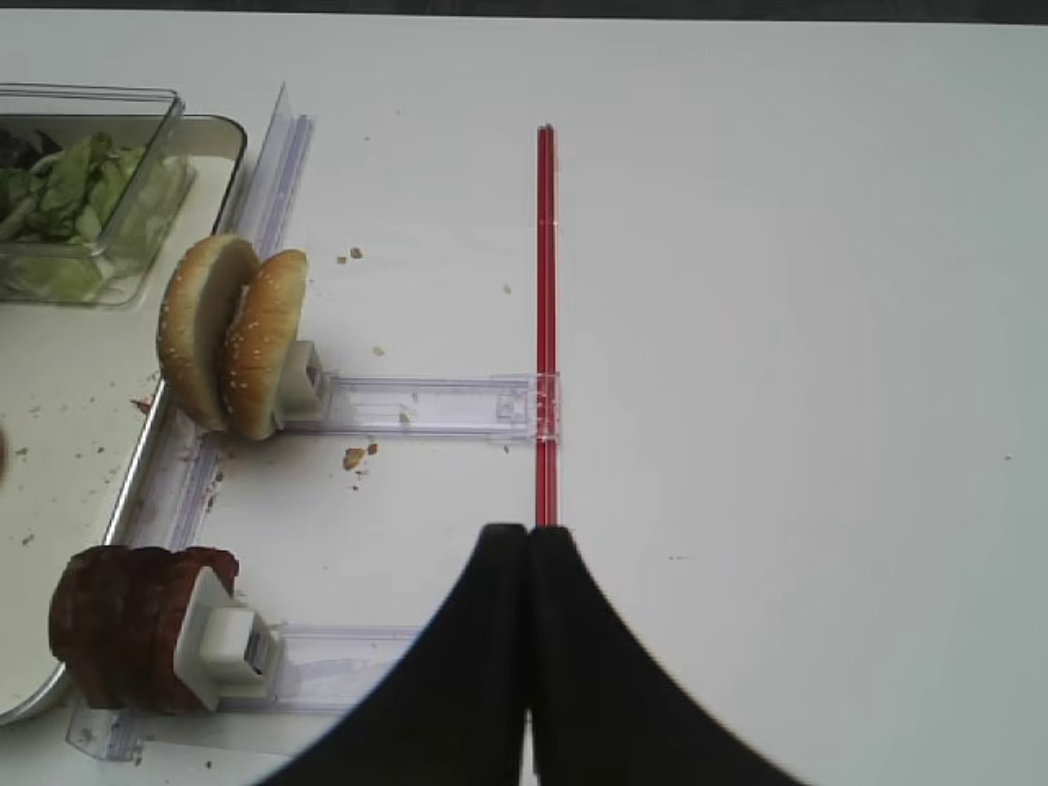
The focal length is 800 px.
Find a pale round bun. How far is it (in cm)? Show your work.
Position in the image: (216, 269)
Edges: (185, 412), (219, 237)
Span in pixels = sqrt((219 - 185)**2 + (412 - 237)**2) = 178 px
True span ~ 7.7 cm
Distance from the camera = focal length * true span / span in pixels = 800 * 7.7 / 178 = 34.6 cm
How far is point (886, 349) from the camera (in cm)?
43.4
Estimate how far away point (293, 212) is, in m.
0.488
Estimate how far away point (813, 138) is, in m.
0.542
